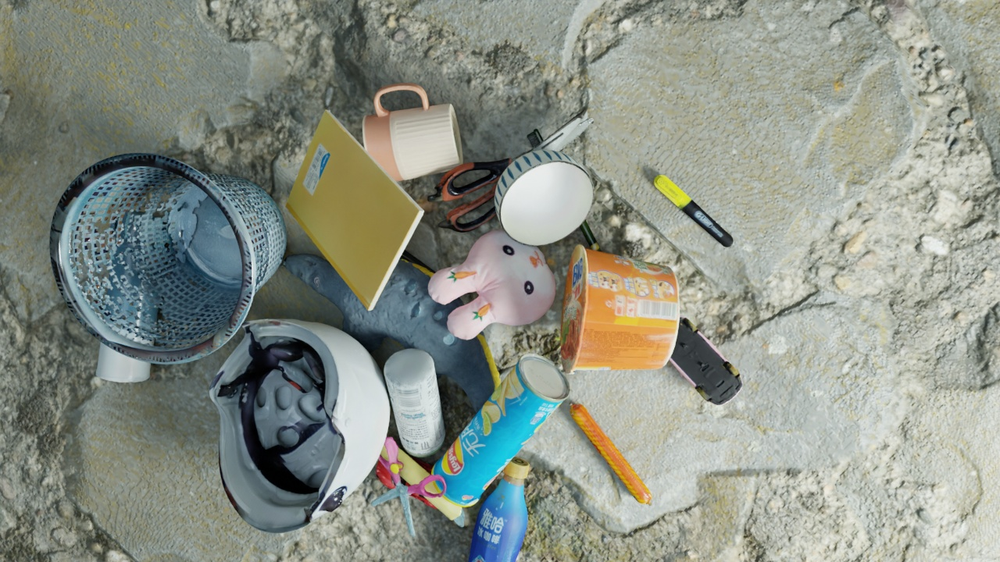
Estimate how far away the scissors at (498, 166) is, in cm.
85.8
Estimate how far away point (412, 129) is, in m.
0.82
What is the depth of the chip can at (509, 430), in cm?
85.3
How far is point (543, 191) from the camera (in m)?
0.81
